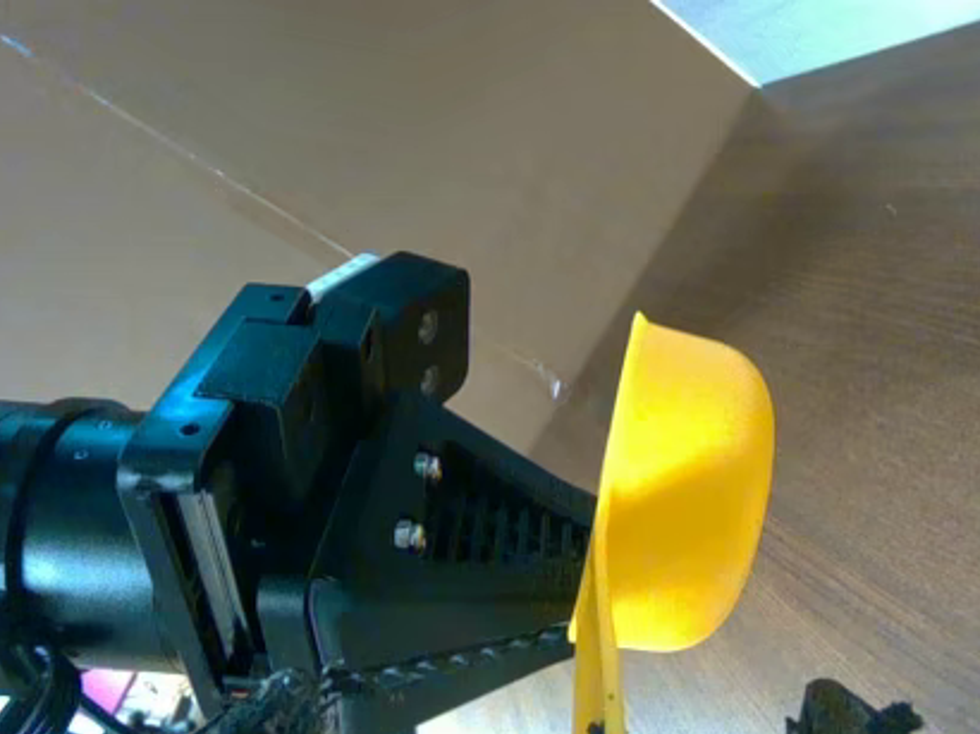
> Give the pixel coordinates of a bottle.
No bottle in view, so I can't say.
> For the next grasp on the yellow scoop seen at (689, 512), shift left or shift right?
right
